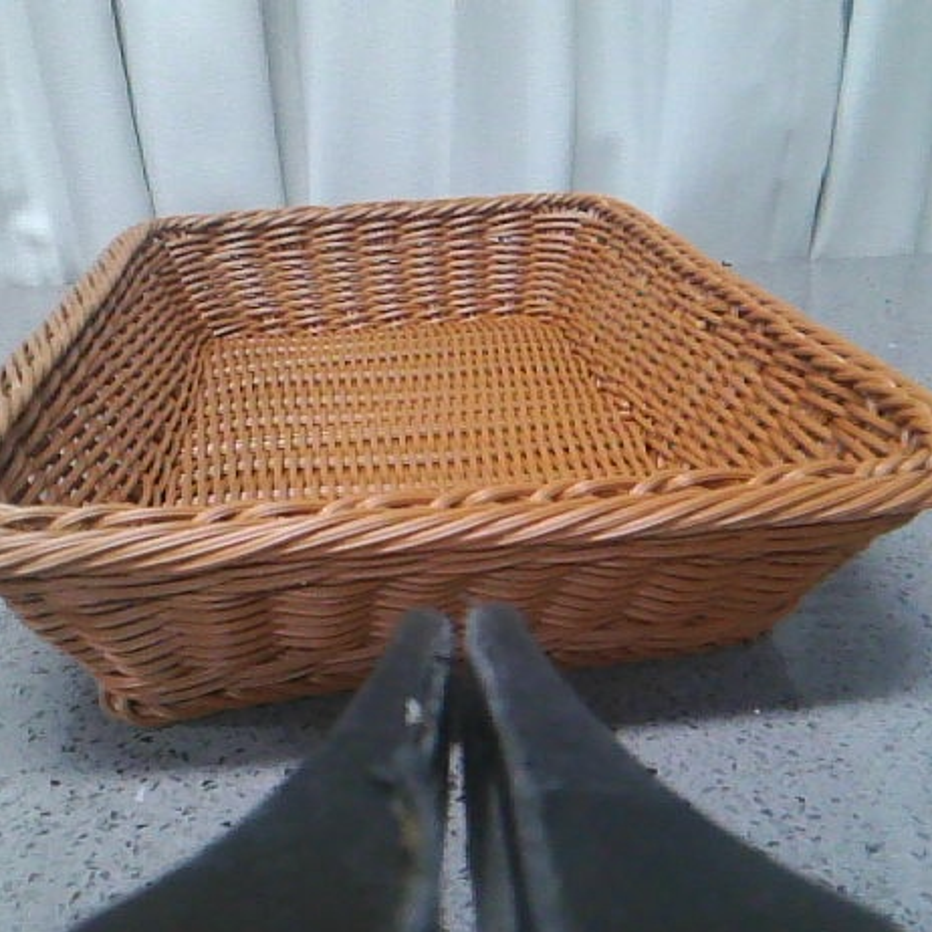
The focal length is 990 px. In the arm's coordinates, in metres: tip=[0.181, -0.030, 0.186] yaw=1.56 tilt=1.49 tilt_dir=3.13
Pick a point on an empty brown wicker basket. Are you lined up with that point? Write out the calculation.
Empty brown wicker basket: pixel (412, 515)
Where the gripper would land if lowered straight down: below the image
Offset right in the image ≈ -0.006 m
Offset up in the image ≈ 0.082 m
Image right, in the arm's axes = (cos(yaw), sin(yaw)) = (cos(1.56), sin(1.56)) = (0.011, 1.000)
Image up, in the arm's axes = (-sin(yaw), cos(yaw)) = (-1.000, 0.011)
Move = offset right * image right + offset up * image up = -0.006 * (0.011, 1.000) + 0.082 * (-1.000, 0.011) = (-0.082, -0.005) m
Goal = tip + move = (0.181, -0.030) + (-0.082, -0.005) = (0.099, -0.035) m
Length of the move = sqrt((-0.082)^2 + (-0.005)^2) = 0.082 m
Lined up (within 0.02 m)? 0.082 >= 0.02, so no
